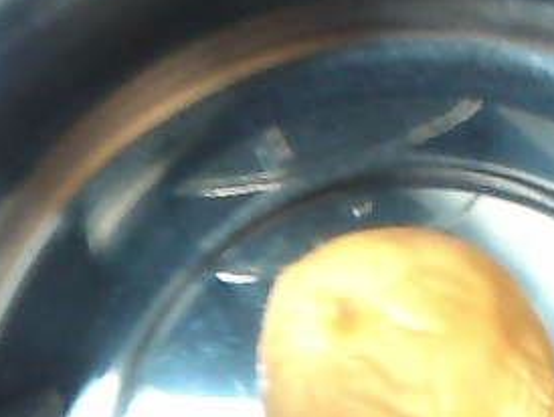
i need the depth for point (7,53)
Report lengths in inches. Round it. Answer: About 5 inches.
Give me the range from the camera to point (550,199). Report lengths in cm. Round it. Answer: About 18 centimetres.
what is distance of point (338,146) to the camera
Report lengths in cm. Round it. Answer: About 18 centimetres.
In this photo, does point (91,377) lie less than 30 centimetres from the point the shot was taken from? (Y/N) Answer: Y.
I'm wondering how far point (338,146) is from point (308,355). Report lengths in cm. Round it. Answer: About 6 centimetres.
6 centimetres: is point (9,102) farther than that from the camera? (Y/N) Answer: Y.
